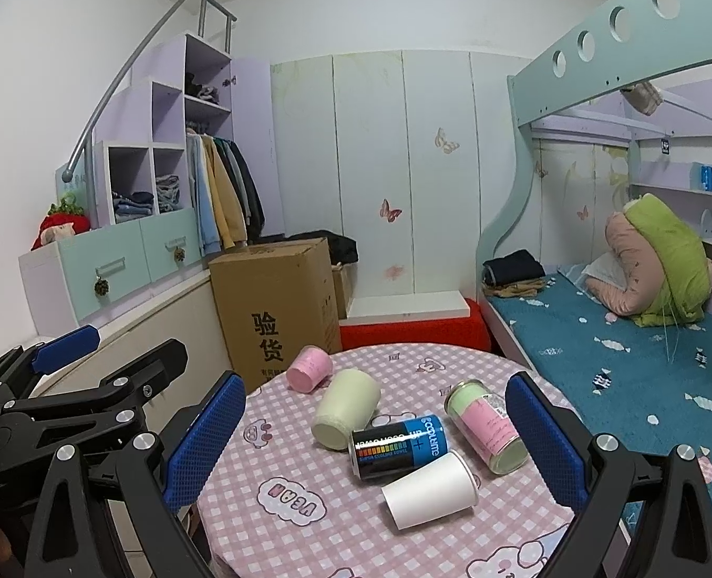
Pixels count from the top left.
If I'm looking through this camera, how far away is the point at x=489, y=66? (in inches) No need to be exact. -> 57 in
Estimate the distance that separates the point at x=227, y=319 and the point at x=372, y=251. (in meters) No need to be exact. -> 0.93 m
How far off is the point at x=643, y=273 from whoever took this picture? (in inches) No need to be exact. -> 40 in
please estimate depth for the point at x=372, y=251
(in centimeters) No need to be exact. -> 187 cm
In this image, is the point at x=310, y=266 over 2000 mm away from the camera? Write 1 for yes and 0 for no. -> 0
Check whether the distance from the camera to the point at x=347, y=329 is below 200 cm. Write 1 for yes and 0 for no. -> 1
